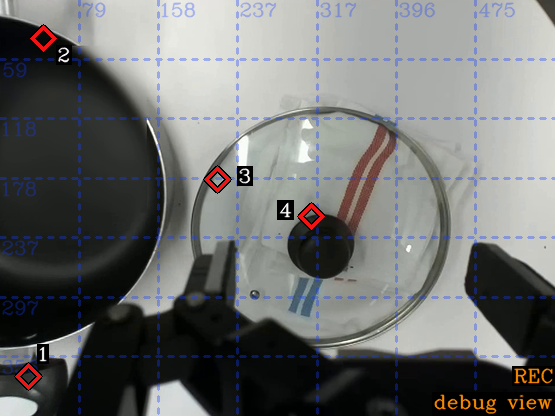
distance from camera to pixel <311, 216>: 15.9 inches
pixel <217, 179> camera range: 16.6 inches
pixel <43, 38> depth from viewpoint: 12.5 inches
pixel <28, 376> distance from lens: 13.0 inches
